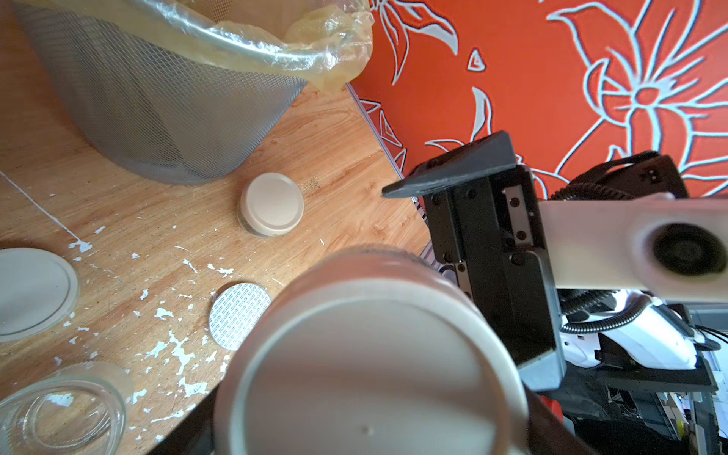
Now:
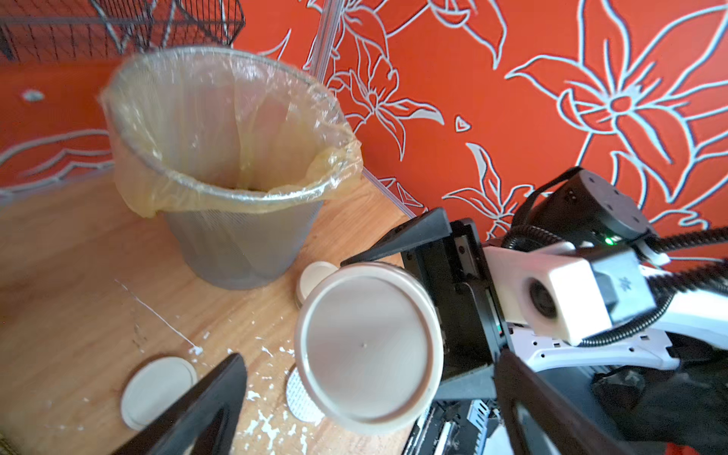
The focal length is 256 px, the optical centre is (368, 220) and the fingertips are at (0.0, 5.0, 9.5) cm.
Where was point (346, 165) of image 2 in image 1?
[351, 41]
